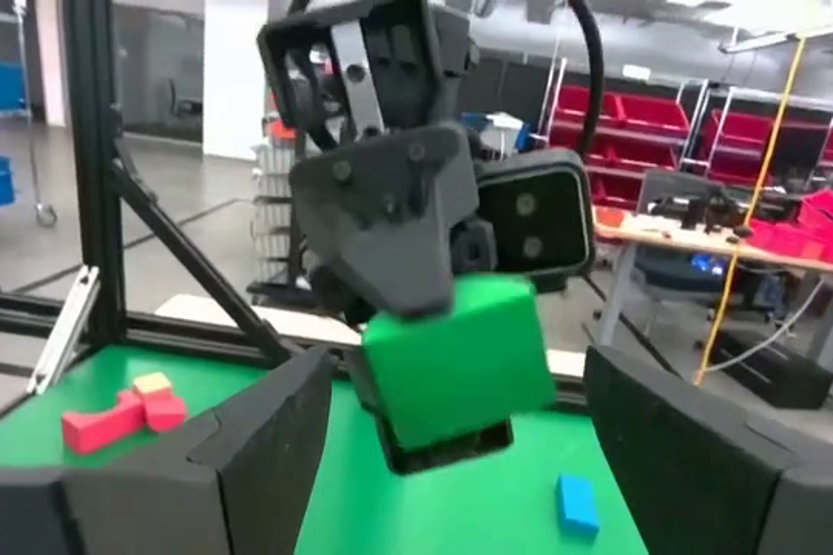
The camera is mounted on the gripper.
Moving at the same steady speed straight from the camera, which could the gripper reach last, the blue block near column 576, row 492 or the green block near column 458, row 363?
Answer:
The blue block
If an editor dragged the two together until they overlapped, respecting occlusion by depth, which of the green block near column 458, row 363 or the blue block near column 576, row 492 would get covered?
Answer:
The blue block
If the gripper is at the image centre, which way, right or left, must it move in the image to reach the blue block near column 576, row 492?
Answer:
Right
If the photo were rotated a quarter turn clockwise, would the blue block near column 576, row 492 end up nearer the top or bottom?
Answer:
Bottom
